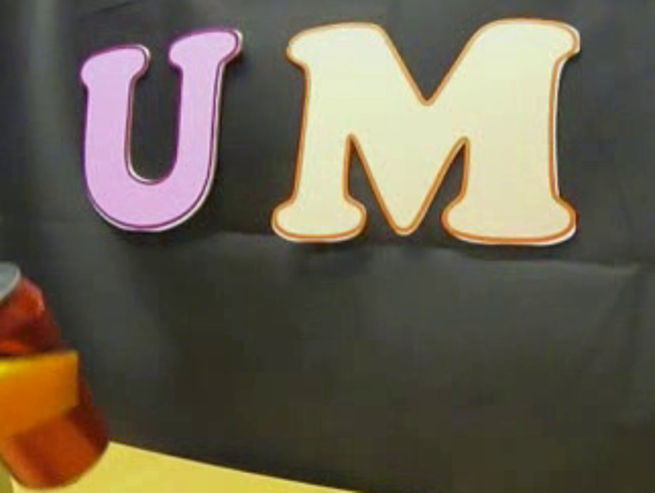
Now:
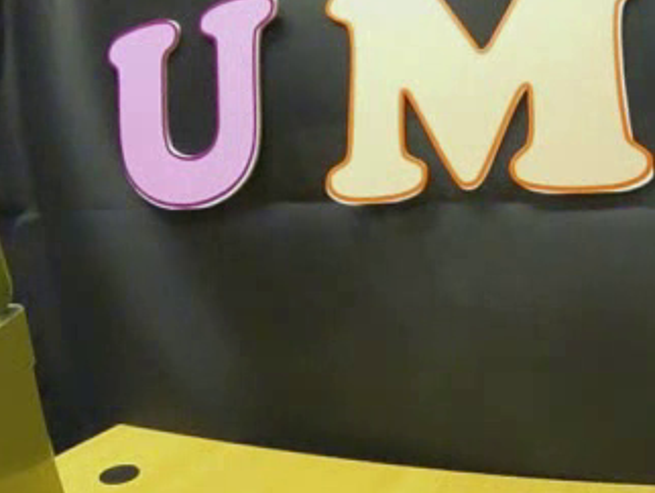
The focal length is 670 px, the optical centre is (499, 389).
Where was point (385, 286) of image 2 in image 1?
[319, 319]
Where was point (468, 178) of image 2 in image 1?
[404, 223]
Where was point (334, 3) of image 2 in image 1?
[294, 44]
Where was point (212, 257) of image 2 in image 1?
[160, 279]
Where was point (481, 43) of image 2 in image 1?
[426, 95]
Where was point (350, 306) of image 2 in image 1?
[285, 336]
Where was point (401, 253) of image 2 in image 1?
[336, 289]
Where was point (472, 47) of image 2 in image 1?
[419, 98]
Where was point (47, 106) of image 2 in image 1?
[18, 117]
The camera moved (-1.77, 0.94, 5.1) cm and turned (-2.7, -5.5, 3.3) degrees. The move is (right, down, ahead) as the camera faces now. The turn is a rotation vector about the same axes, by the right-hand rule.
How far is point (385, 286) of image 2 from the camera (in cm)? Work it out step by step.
In image 1: (319, 319)
Lens distortion: too large to triangulate
Depth by eye ≈ 70.8 cm
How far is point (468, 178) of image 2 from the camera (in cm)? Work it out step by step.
In image 1: (404, 223)
Lens distortion: too large to triangulate
Depth by eye ≈ 65.5 cm
